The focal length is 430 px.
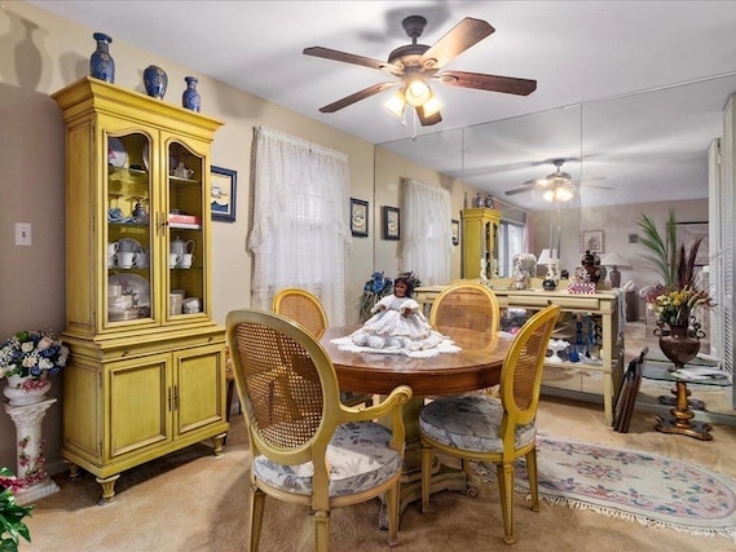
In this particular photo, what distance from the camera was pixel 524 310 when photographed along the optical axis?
3819 millimetres

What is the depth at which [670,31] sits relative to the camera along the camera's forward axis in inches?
95.6

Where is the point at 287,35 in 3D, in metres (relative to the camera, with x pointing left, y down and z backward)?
(0.47, -1.40, -2.52)

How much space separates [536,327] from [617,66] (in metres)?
2.25

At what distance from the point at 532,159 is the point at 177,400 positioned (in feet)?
11.2

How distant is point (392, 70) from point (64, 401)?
2469 mm

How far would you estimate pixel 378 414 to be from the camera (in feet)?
4.65

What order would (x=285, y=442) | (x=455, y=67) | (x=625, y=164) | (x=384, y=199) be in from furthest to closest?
(x=384, y=199) → (x=625, y=164) → (x=455, y=67) → (x=285, y=442)

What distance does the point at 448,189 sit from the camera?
14.6 ft

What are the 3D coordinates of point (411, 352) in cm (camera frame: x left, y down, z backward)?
(-19, 33, -187)

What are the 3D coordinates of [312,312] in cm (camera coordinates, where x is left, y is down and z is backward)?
(36, 24, -283)

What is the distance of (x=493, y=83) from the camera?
7.35 feet

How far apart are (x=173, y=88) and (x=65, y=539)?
2.57m

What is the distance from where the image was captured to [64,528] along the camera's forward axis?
1850 mm

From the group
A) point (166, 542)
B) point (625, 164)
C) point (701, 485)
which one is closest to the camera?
point (166, 542)

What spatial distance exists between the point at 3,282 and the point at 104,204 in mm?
620

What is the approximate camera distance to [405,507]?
6.37ft

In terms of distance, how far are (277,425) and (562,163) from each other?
3292 millimetres

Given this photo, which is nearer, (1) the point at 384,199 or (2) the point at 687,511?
(2) the point at 687,511

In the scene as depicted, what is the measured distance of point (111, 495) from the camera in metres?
2.07

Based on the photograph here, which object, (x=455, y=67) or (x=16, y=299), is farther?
(x=455, y=67)

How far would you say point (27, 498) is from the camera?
6.74ft
